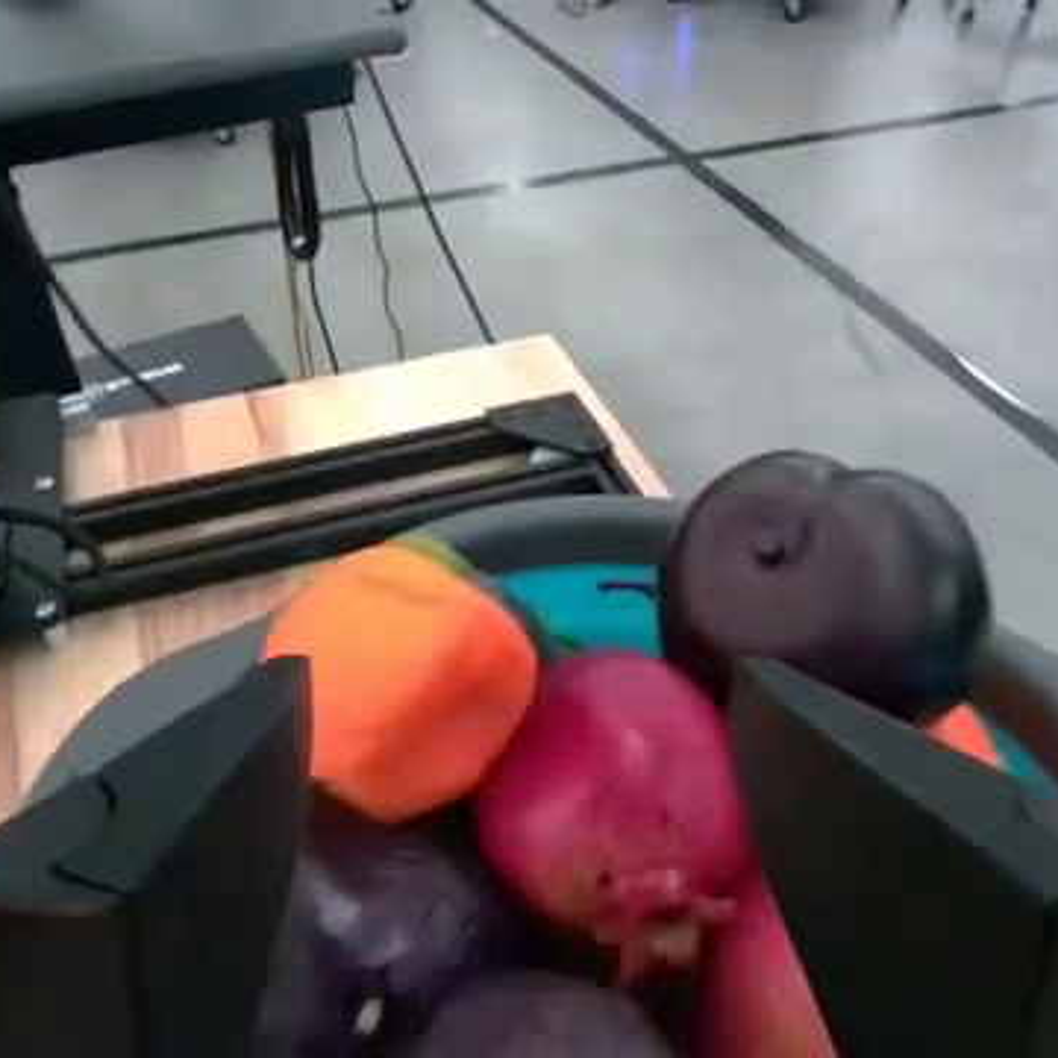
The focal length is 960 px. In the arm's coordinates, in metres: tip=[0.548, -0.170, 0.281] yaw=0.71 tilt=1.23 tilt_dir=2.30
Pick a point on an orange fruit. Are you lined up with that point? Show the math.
Orange fruit: pixel (404, 706)
Spot straight below the gripper: (521, 886)
Offset right in the picture ≈ -0.016 m
Offset up in the picture ≈ 0.012 m
Picture right, in the arm's axes = (cos(yaw), sin(yaw)) = (cos(0.71), sin(0.71)) = (0.758, 0.652)
Picture up, in the arm's axes = (-sin(yaw), cos(yaw)) = (-0.652, 0.758)
Move = offset right × picture right + offset up × picture up = -0.016 × (0.758, 0.652) + 0.012 × (-0.652, 0.758) = (-0.020, -0.001) m
Target = tip + move = (0.548, -0.170) + (-0.020, -0.001) = (0.528, -0.171) m
Distance to move = √((-0.020)² + (-0.001)²) = 0.02002 m
Lined up (within 0.02 m)? 0.02002 ≥ 0.02, so no
